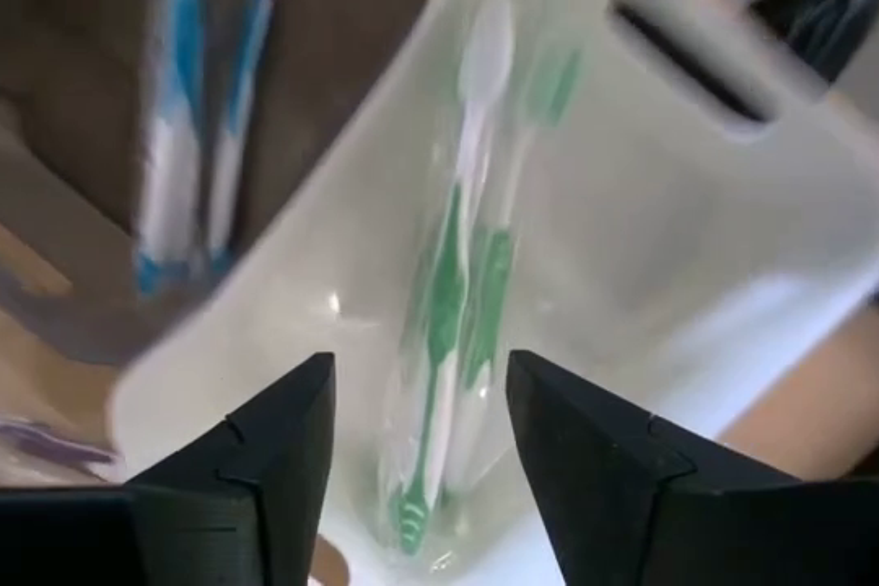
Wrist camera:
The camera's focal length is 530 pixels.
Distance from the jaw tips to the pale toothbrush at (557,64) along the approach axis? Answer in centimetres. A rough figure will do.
8 cm
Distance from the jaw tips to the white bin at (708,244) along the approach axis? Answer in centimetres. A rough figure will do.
11 cm
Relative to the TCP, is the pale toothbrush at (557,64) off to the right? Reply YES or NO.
YES
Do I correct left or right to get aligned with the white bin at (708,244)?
right
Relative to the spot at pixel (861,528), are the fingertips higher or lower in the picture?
higher
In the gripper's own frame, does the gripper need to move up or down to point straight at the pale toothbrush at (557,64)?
up
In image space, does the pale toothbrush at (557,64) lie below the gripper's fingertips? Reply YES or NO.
NO
